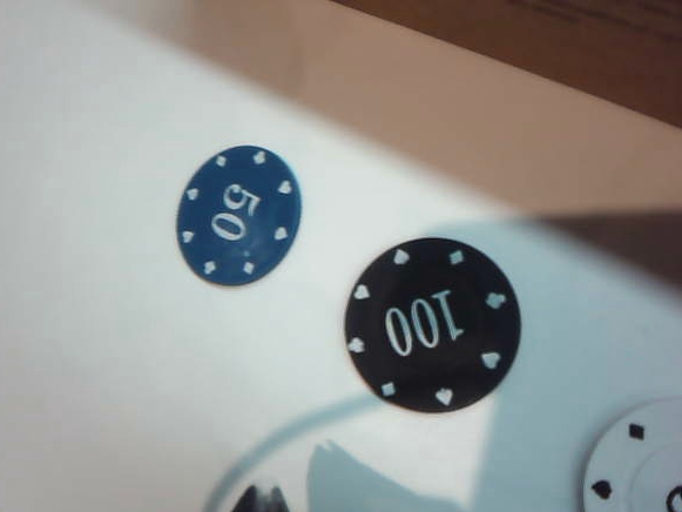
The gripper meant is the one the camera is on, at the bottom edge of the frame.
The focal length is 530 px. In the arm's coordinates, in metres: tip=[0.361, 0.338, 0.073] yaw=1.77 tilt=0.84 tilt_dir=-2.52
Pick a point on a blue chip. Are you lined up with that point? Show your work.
Blue chip: pixel (240, 210)
Spot straight below the gripper: (333, 466)
Gap right in the picture ≈ -0.027 m
Gap up in the picture ≈ 0.064 m
Picture right, in the arm's axes = (cos(yaw), sin(yaw)) = (cos(1.77), sin(1.77)) = (-0.198, 0.980)
Picture up, in the arm's axes = (-sin(yaw), cos(yaw)) = (-0.980, -0.198)
Move = gap right * picture right + gap up * picture up = -0.027 * (-0.198, 0.980) + 0.064 * (-0.980, -0.198) = (-0.057, -0.039) m
Goal = tip + move = (0.361, 0.338) + (-0.057, -0.039) = (0.304, 0.299) m
Distance to move = sqrt((-0.057)^2 + (-0.039)^2) = 0.069 m
Lined up (within 0.02 m)? 0.069 >= 0.02, so no
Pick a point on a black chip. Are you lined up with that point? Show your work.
Black chip: pixel (432, 316)
Spot straight below the gripper: (333, 466)
Gap right in the picture ≈ 0.024 m
Gap up in the picture ≈ 0.034 m
Picture right, in the arm's axes = (cos(yaw), sin(yaw)) = (cos(1.77), sin(1.77)) = (-0.198, 0.980)
Picture up, in the arm's axes = (-sin(yaw), cos(yaw)) = (-0.980, -0.198)
Move = gap right * picture right + gap up * picture up = 0.024 * (-0.198, 0.980) + 0.034 * (-0.980, -0.198) = (-0.038, 0.017) m
Goal = tip + move = (0.361, 0.338) + (-0.038, 0.017) = (0.323, 0.355) m
Distance to move = sqrt((-0.038)^2 + 0.017^2) = 0.042 m
Lined up (within 0.02 m)? 0.042 >= 0.02, so no
